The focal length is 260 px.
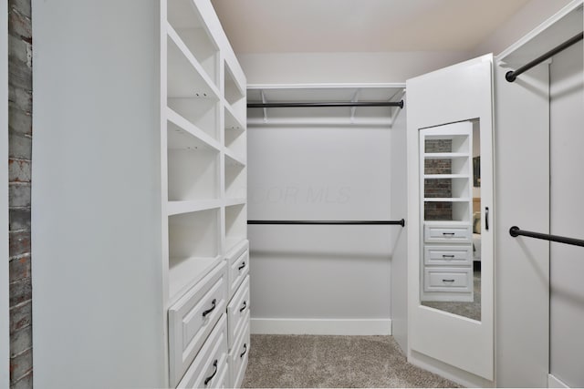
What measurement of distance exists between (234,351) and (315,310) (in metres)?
1.03

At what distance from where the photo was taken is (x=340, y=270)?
7.47 feet

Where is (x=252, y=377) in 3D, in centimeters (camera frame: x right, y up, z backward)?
(-27, -123, -171)

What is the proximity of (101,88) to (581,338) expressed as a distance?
2407mm

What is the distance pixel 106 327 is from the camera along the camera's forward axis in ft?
2.41

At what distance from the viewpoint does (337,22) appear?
1.81 metres

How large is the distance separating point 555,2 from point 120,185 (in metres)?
2.44

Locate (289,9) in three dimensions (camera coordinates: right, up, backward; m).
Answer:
(-0.02, 1.22, -1.68)

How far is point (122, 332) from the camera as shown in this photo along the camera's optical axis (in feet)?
2.39

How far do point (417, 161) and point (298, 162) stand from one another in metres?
0.94

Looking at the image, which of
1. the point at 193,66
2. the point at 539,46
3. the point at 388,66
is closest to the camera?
the point at 193,66

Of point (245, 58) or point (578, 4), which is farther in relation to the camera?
point (245, 58)

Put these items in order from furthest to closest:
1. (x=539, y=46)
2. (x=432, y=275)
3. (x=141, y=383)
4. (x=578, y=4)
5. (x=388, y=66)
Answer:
1. (x=388, y=66)
2. (x=432, y=275)
3. (x=539, y=46)
4. (x=578, y=4)
5. (x=141, y=383)

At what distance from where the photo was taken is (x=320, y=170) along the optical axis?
7.40 feet

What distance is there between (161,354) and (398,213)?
1856 mm

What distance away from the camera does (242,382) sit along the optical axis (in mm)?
1653

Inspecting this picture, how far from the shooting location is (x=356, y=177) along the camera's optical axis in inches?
88.7

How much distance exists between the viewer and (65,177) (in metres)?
0.75

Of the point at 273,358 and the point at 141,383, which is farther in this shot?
the point at 273,358

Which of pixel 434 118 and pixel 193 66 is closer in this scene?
pixel 193 66

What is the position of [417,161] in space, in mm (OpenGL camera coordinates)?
(903, 237, -1837)

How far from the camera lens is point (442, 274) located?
5.92 feet

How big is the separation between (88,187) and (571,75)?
2.26 metres
